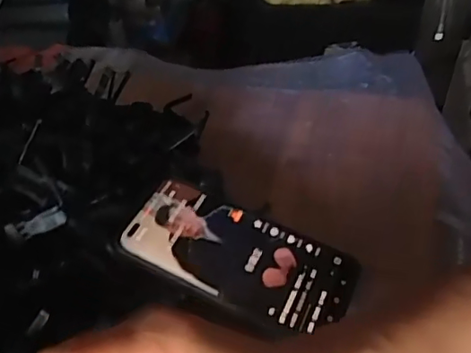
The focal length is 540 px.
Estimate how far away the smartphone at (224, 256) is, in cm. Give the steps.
Opposite edges: (136, 217), (347, 310)
Real size across the view ~ 16.5 cm
Size in the image = sqrt((347 - 136)**2 + (310 - 217)**2) = 231 px
Distance from the camera = focal length * real size / size in the image = 540 * 16.5 / 231 = 38.6 cm
